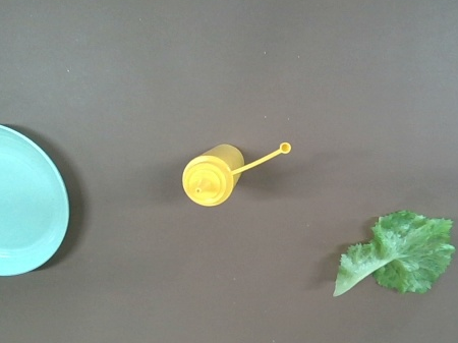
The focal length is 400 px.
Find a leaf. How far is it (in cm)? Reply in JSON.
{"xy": [408, 252], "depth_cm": 50.2}
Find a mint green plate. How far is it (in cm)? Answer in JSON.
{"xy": [1, 197], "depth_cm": 50.5}
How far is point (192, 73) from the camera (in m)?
0.468
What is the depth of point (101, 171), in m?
0.500
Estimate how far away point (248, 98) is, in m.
0.475
